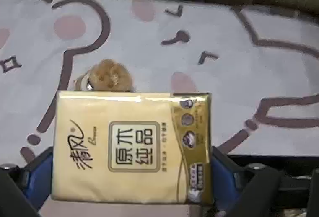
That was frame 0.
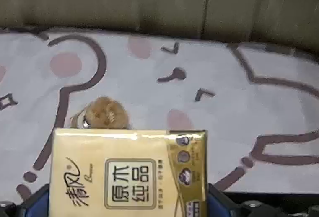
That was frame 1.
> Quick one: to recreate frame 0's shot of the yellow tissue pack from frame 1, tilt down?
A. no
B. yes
B
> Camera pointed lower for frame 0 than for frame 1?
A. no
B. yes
B
